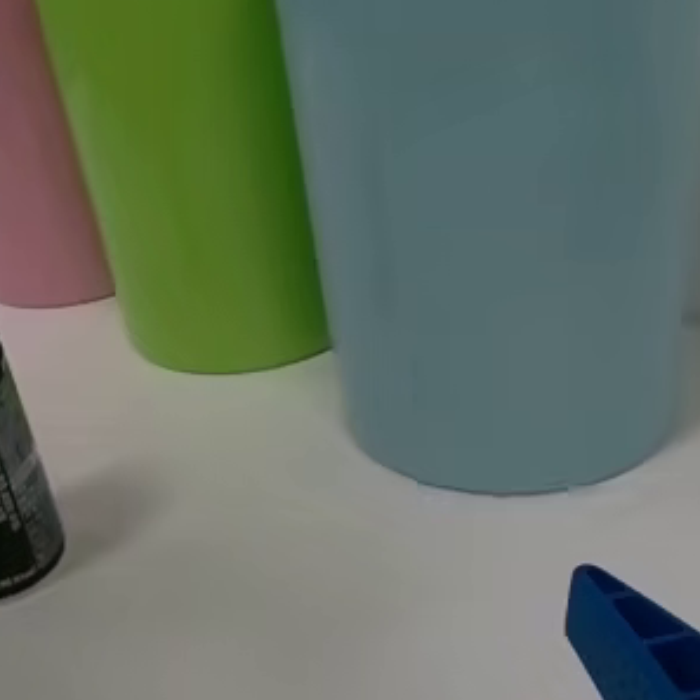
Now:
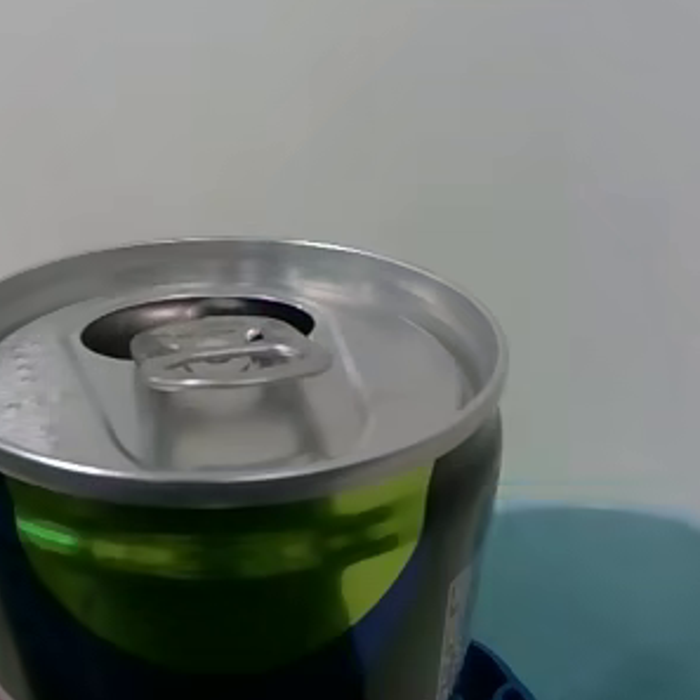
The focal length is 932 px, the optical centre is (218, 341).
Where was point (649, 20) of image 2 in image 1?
out of view
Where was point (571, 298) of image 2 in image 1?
out of view
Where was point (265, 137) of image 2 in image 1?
out of view
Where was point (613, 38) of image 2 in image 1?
out of view
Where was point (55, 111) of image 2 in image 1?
out of view
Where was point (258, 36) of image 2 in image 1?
out of view
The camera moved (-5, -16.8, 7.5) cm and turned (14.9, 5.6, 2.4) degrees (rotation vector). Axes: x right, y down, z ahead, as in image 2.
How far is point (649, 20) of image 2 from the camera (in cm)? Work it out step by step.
Match in image 1: out of view, so can't triangulate
Depth ~ 32.7 cm
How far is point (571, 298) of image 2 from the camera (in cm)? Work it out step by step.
Match in image 1: out of view, so can't triangulate
Depth ~ 37.1 cm
